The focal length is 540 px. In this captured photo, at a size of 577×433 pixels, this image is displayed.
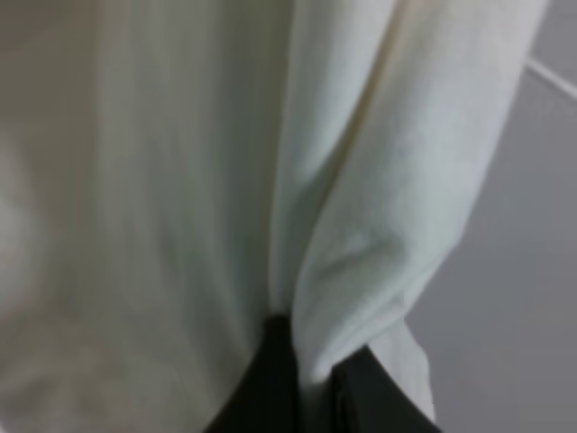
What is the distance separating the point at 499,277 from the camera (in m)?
0.34

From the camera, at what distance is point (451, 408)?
0.37 metres

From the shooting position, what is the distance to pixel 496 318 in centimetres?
34.3

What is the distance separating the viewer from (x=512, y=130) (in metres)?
0.32

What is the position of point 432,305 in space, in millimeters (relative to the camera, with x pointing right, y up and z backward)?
(97, -57, -365)

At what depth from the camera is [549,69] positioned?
30.0cm

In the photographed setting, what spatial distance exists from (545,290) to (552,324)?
2.1cm

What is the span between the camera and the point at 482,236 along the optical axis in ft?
1.11

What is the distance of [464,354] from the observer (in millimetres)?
358

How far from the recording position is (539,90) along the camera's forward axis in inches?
11.96

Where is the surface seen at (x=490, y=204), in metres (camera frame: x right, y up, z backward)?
(0.124, 0.010, -0.332)

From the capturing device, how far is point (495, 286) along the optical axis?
340 millimetres

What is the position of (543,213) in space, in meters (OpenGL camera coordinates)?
(0.147, 0.004, -0.314)

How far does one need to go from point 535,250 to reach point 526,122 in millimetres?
75

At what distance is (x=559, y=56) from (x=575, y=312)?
0.477ft

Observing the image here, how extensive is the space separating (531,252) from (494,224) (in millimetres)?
26
